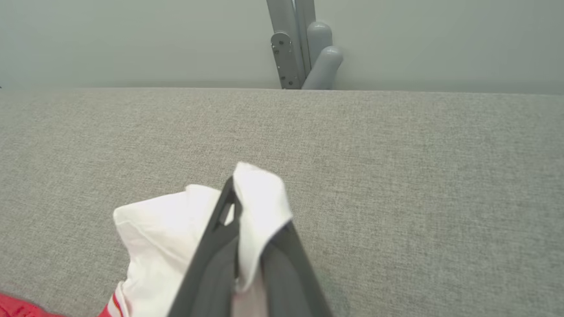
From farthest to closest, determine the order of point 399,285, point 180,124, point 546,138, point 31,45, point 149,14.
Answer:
point 31,45, point 149,14, point 180,124, point 546,138, point 399,285

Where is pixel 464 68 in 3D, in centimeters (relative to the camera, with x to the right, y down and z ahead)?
(24.1, -11.9, 45.3)

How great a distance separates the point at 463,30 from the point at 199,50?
1.223 feet

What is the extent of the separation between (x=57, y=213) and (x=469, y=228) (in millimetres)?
269

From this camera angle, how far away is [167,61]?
55.6 cm

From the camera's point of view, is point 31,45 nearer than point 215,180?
No

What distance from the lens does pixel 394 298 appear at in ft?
0.52

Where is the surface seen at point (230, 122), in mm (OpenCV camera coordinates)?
(-41, -28, 249)

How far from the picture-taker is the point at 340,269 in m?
0.17

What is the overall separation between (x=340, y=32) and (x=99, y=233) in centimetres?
38.5

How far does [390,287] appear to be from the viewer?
0.16m

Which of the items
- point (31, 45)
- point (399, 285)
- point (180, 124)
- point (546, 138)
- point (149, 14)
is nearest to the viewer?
point (399, 285)

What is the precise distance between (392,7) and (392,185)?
293 mm

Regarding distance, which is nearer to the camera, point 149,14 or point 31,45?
point 149,14

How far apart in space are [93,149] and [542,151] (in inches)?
12.36

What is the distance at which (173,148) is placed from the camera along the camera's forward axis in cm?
23.8

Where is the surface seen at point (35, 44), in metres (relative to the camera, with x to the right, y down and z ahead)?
(-0.512, -0.240, 0.587)

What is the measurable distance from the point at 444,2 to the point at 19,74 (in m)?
0.89

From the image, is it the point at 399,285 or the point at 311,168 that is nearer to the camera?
the point at 399,285

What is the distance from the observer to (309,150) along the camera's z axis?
219 mm

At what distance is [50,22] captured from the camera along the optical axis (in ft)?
1.73

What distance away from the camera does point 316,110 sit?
0.809ft

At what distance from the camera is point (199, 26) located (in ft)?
1.56
